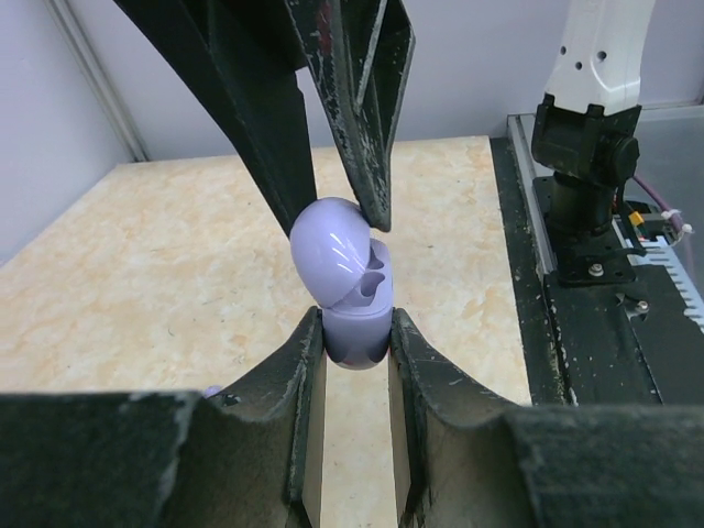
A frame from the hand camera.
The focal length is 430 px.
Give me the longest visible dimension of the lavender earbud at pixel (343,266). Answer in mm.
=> 49 millimeters
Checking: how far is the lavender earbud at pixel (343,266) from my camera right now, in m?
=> 0.112 meters
